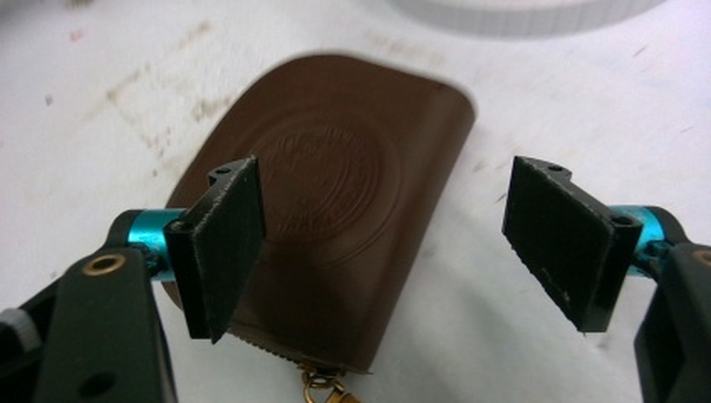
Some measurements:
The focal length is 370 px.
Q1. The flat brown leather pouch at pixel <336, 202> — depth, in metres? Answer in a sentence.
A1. The camera sees the flat brown leather pouch at pixel <336, 202> at a depth of 0.112 metres.

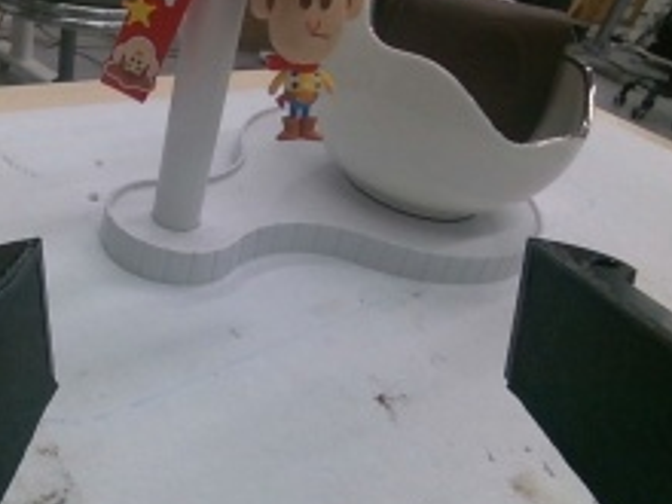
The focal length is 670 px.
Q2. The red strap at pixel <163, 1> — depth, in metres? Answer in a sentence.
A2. The camera sees the red strap at pixel <163, 1> at a depth of 0.204 metres.

